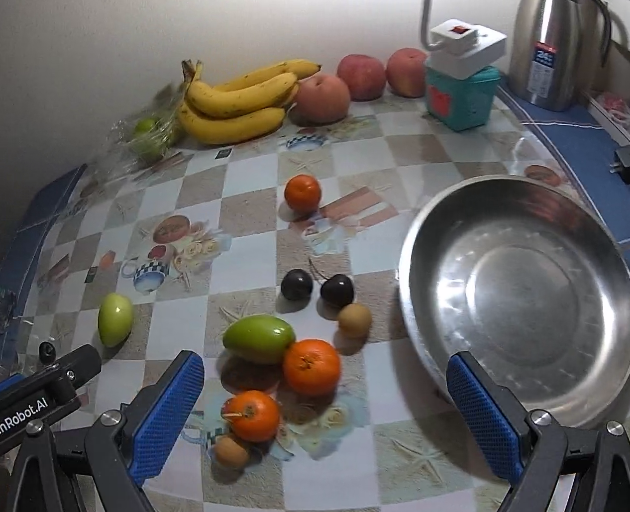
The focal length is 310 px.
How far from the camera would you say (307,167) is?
13.51 inches

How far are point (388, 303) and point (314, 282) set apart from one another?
0.066 metres

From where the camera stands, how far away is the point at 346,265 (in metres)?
0.265

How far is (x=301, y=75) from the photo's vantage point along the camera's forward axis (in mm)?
388

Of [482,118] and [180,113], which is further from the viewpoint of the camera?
[180,113]

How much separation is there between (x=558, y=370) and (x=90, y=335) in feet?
1.524

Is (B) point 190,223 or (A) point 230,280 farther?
(B) point 190,223

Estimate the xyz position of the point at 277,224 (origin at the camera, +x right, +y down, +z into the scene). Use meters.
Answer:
(-0.037, -0.032, 0.305)

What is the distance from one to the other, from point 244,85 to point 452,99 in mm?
287

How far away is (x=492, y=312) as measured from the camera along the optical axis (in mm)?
214

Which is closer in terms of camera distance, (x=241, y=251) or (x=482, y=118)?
(x=241, y=251)

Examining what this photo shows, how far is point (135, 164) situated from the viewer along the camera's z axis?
0.448m

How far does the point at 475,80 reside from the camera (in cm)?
27.5

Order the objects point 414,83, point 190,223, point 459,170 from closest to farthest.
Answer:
point 459,170 < point 190,223 < point 414,83

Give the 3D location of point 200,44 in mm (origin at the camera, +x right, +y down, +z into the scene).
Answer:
(-196, -362, 400)

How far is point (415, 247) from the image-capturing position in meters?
0.227

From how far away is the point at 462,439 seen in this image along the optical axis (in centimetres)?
16.7

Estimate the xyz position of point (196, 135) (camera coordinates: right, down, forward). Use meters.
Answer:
(-0.173, -0.178, 0.400)

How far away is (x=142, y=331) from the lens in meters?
0.264

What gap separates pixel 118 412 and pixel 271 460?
6.28 inches

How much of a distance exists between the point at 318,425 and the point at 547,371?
18.5cm

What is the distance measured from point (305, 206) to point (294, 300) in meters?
0.092

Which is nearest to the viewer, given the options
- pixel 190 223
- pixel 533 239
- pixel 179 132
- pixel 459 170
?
pixel 533 239
